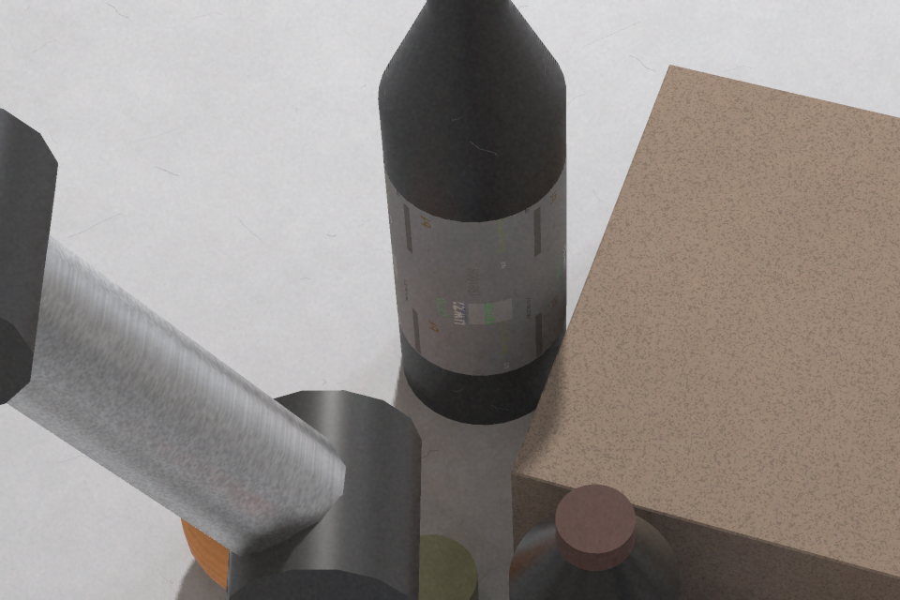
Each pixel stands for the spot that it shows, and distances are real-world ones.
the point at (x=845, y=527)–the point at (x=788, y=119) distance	21.3 centimetres
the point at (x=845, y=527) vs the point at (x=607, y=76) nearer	the point at (x=845, y=527)
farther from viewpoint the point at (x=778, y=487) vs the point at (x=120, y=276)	the point at (x=120, y=276)
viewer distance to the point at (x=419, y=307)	108.4 centimetres
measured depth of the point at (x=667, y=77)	115.0 centimetres
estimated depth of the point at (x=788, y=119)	113.2 centimetres
